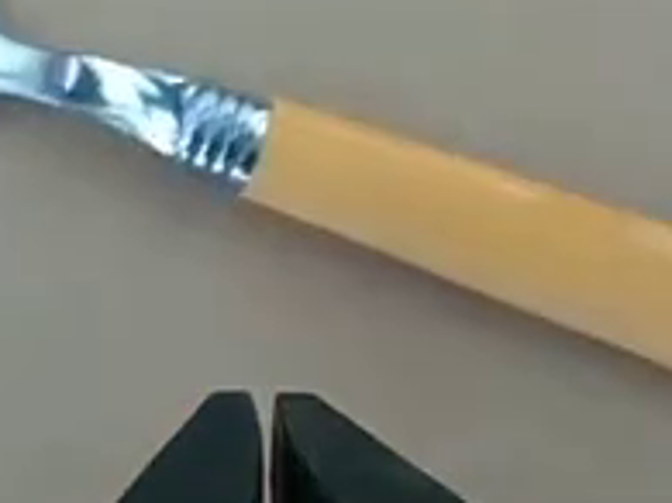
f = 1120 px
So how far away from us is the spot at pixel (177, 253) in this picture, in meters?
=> 0.143 meters
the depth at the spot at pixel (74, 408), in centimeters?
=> 13.6 centimeters
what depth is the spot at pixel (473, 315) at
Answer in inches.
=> 6.1 inches
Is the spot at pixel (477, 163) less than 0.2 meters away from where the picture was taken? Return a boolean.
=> true
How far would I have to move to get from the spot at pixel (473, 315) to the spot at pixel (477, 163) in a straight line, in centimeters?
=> 2.1 centimeters
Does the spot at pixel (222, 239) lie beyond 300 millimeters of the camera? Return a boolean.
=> false
